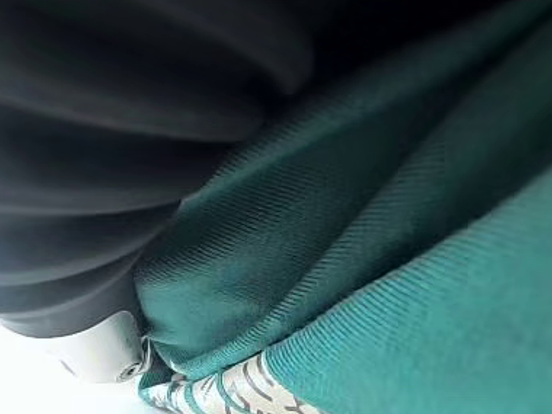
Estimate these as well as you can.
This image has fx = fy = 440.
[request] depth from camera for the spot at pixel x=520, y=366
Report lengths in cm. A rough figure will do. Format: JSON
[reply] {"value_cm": 6}
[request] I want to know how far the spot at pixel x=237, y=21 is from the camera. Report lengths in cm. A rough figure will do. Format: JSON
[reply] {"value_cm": 7}
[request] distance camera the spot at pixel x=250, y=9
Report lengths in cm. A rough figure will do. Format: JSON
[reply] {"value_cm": 7}
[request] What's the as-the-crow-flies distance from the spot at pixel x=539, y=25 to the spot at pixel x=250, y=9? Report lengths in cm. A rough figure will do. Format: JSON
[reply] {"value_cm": 5}
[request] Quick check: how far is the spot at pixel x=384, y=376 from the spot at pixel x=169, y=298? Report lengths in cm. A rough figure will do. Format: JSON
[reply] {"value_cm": 5}
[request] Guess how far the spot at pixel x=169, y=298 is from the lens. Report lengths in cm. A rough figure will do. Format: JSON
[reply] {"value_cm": 9}
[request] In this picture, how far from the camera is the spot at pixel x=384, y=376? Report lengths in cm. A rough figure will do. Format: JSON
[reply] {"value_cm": 8}
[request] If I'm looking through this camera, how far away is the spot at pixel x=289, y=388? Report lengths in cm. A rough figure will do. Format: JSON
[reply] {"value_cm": 9}
